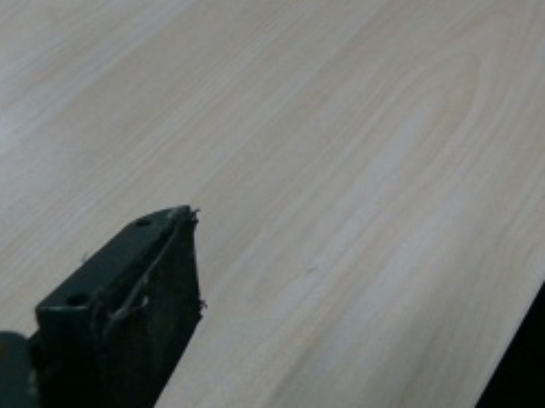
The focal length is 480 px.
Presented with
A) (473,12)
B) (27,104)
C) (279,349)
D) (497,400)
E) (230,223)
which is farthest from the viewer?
(27,104)

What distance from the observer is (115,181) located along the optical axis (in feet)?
0.60

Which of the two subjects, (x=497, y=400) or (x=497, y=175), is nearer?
(x=497, y=400)

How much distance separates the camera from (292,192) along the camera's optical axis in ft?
0.54

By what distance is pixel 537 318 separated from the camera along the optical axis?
0.12 m

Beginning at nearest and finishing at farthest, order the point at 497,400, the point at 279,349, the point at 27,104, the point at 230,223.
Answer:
the point at 497,400
the point at 279,349
the point at 230,223
the point at 27,104

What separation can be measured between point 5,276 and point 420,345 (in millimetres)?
135

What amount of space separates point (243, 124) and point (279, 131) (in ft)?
0.05

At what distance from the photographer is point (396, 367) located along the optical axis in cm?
12.7

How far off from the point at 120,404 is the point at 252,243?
0.09 metres

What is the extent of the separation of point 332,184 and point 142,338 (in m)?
0.10

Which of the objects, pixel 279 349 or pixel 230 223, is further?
pixel 230 223

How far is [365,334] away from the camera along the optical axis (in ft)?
0.44

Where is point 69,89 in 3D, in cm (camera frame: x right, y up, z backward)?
(-8.5, 4.9, -21.7)

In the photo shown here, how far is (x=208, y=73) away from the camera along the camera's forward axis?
0.670 feet

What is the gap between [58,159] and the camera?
19.6 centimetres

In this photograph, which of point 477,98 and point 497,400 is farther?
point 477,98

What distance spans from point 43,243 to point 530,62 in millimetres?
189

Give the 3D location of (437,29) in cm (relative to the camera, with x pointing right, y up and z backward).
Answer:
(6.9, 7.3, -19.0)

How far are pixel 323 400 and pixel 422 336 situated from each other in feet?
0.10

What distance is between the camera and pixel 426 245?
14.3 cm

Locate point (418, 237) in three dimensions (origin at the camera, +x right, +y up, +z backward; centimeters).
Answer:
(4.5, -1.0, -14.5)

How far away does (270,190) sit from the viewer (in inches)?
6.54
